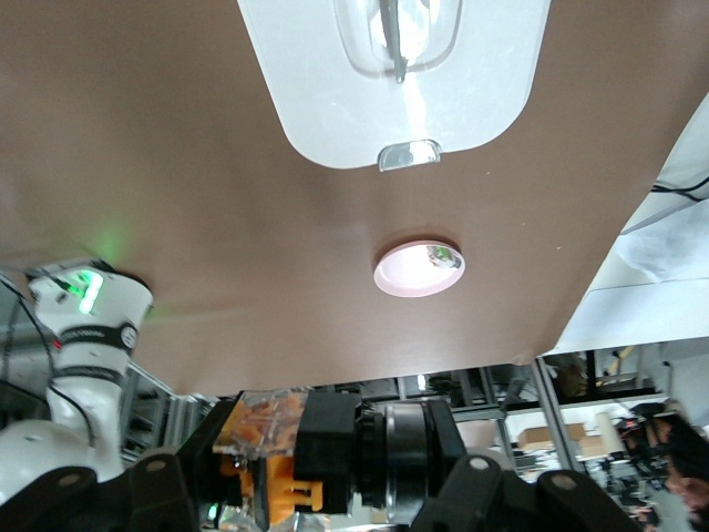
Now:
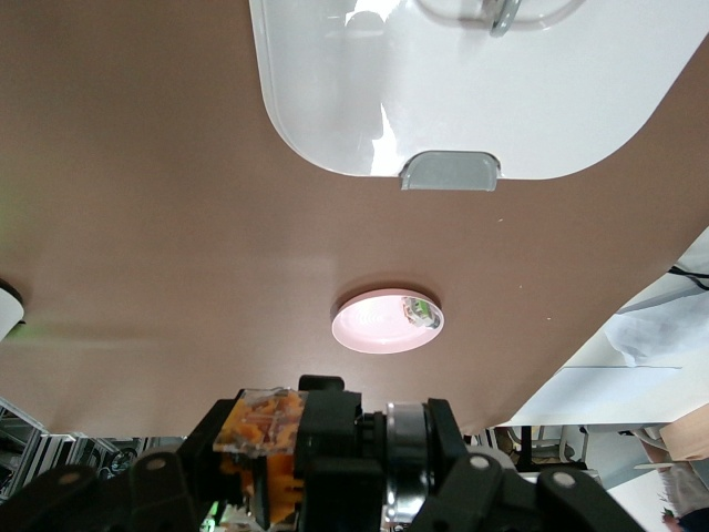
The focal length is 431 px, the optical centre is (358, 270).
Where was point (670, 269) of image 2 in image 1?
[653, 189]
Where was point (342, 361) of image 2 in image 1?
[391, 307]
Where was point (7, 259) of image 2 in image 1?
[138, 260]
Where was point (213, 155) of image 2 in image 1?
[263, 164]
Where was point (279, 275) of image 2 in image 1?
[326, 243]
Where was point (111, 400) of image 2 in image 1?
[218, 363]
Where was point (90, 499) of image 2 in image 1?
on the gripper
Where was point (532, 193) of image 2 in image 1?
[506, 148]
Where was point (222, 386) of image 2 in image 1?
[299, 341]
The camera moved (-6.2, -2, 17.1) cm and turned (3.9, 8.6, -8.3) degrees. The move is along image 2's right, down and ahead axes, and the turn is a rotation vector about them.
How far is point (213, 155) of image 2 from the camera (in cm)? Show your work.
Same point in image 1: (263, 164)
Lens distortion: small
Without the rotation = (263, 164) rotated by (-3.9, -8.6, 8.3) degrees = (210, 173)
Shift in y = 173 − 155 = 18 px
Pixels from centre = 173 − 270 = -97 px
Depth = (focal length × move down − pixels from centre × move ahead) ÷ shift = (431 × (-2) − (-97) × 17.1) ÷ 18 = (-862 − (-1658.7)) ÷ 18 = 796.7 ÷ 18 = 44.3 cm
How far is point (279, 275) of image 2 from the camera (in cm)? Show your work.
Same point in image 1: (326, 243)
Lens distortion: small
Without the rotation = (326, 243) rotated by (-3.9, -8.6, 8.3) degrees = (262, 263)
Shift in x = 262 − 279 = -17 px
Pixels from centre = 262 − 358 = -96 px
Depth = (focal length × move right − pixels from centre × move ahead) ÷ shift = (431 × (-6.2) − (-96) × 17.1) ÷ (-17) = (-2672.2 − (-1641.6)) ÷ (-17) = -1030.6 ÷ (-17) = 60.6 cm
